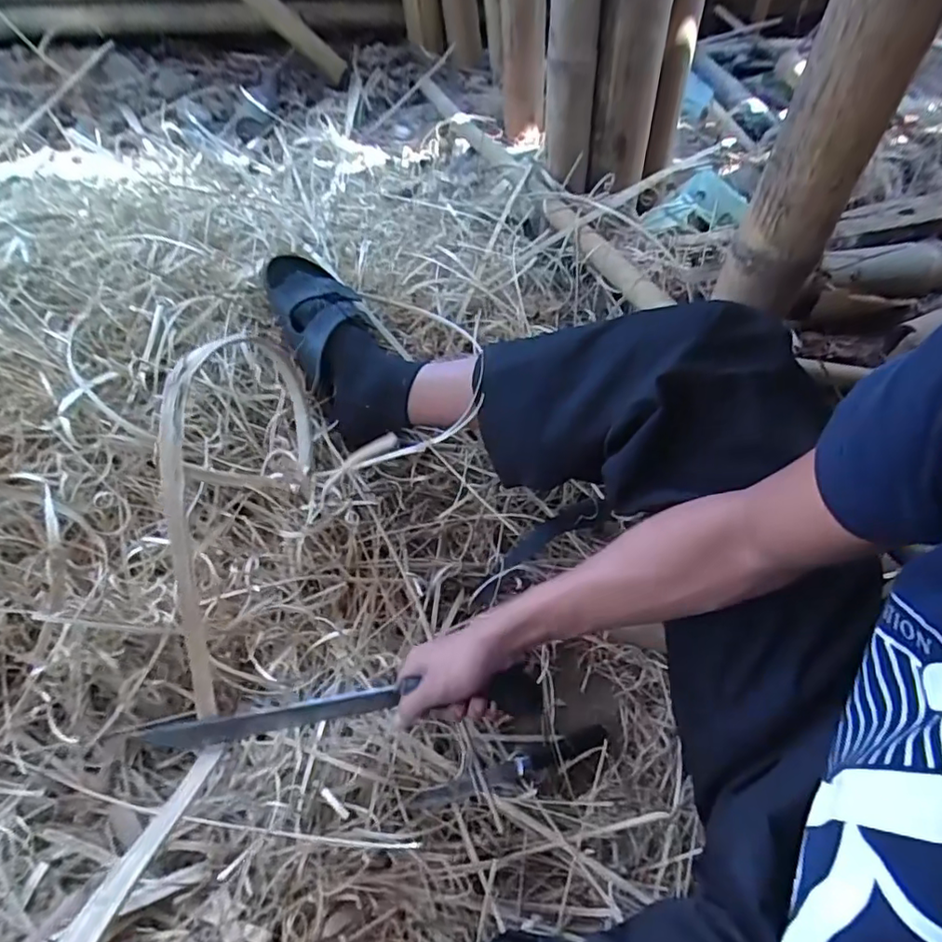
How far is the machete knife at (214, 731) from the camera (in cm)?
55.3
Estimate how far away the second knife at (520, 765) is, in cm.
59.8
